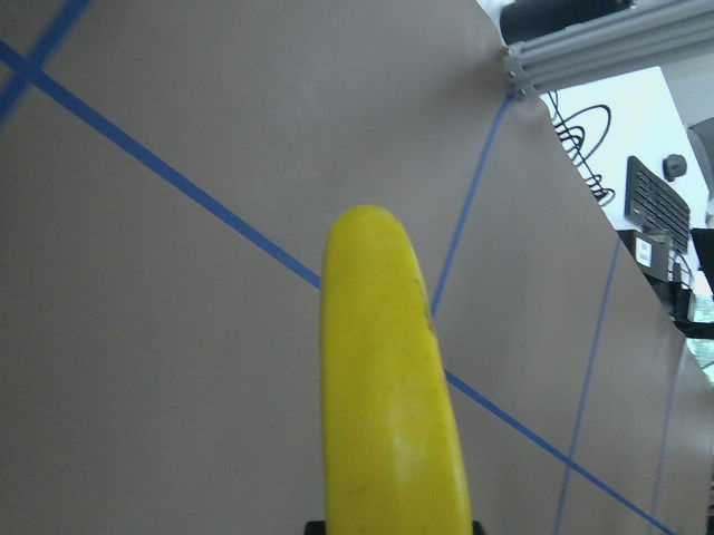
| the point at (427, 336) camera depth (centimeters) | 14.7 |
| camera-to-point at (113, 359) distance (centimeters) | 35.4 |
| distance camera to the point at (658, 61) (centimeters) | 54.9 |
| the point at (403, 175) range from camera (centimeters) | 54.7 |
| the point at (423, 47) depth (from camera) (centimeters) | 55.1 |
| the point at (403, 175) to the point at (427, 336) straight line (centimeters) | 41.9 |
